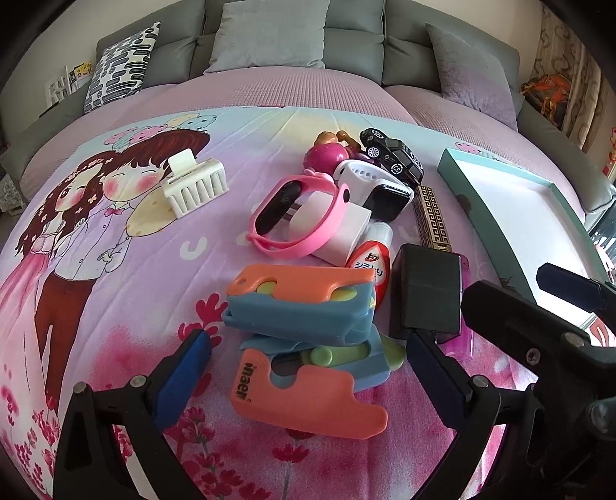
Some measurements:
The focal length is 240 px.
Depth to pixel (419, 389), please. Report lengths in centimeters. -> 10.6 centimeters from the camera.
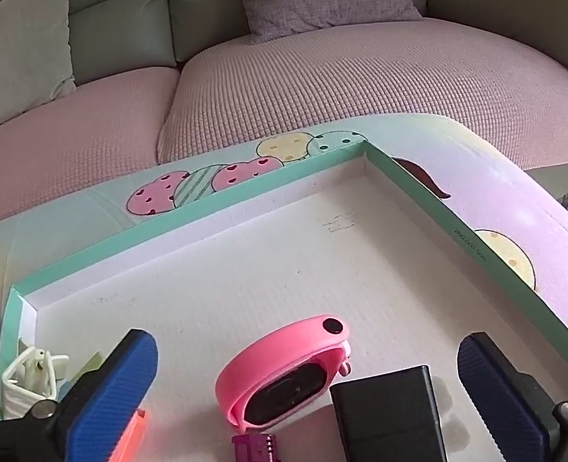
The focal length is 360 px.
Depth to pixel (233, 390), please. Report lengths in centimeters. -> 12.3 centimeters from the camera.
